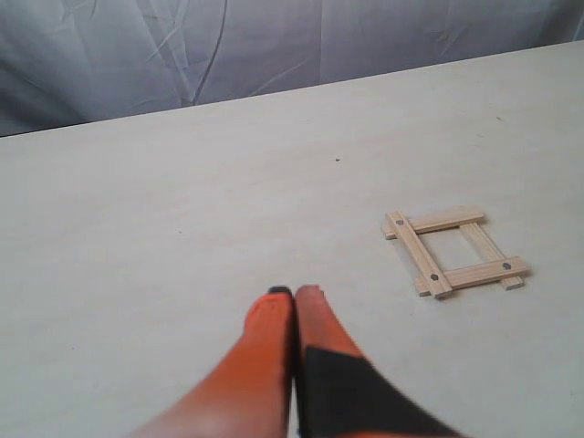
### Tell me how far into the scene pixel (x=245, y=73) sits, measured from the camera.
84.4 centimetres

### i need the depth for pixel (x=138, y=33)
73.1 centimetres

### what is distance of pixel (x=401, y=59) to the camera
93.8 centimetres

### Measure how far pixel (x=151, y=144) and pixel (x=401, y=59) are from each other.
57.0 centimetres

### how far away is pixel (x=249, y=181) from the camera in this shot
56.6 centimetres

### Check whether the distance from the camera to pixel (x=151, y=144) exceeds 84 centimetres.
no

